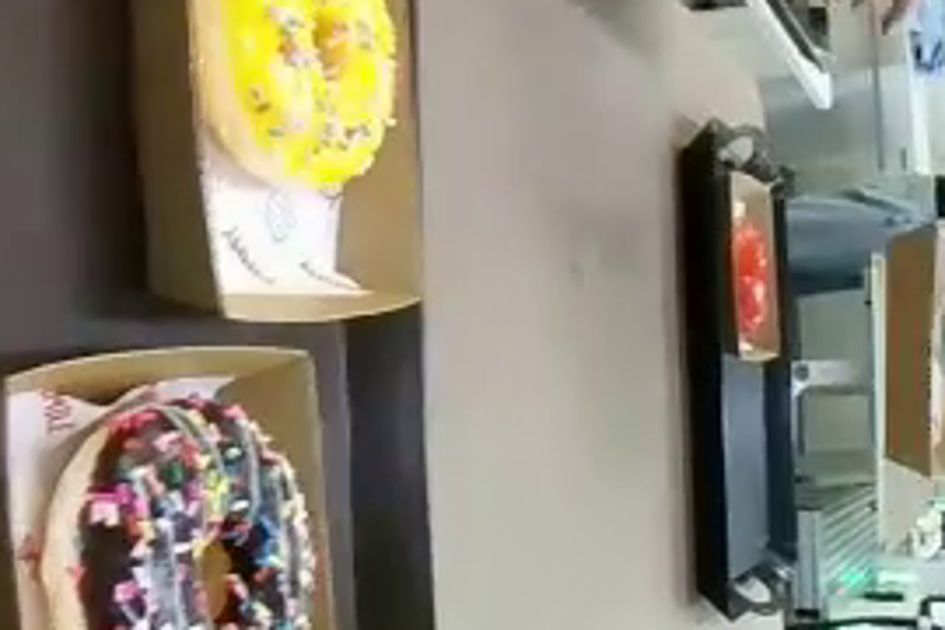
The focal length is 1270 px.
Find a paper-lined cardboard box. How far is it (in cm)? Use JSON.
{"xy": [939, 264], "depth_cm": 66.7}
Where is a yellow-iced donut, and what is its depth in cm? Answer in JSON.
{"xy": [295, 19], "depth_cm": 35.8}
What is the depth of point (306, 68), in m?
0.367
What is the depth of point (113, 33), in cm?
33.9
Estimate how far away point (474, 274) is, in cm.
58.9
